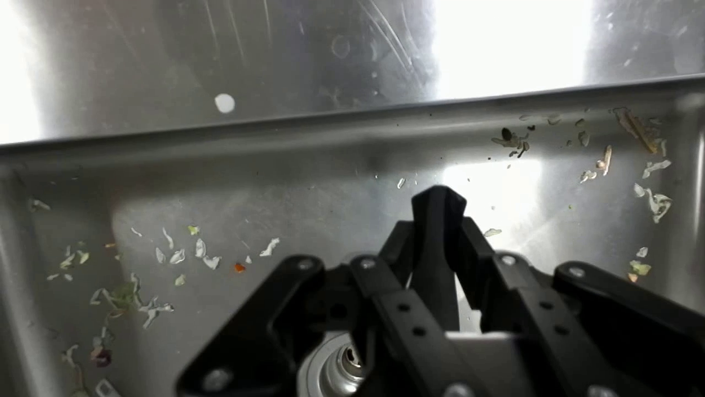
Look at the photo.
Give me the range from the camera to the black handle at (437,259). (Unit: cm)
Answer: Approximately 15.4 centimetres.
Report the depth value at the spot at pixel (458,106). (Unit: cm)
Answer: Approximately 35.0 centimetres.
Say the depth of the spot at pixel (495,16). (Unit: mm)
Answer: Approximately 335 millimetres.
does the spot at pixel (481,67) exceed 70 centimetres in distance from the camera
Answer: No.
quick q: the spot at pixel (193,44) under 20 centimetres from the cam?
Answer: No.
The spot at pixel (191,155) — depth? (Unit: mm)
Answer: Approximately 352 millimetres.
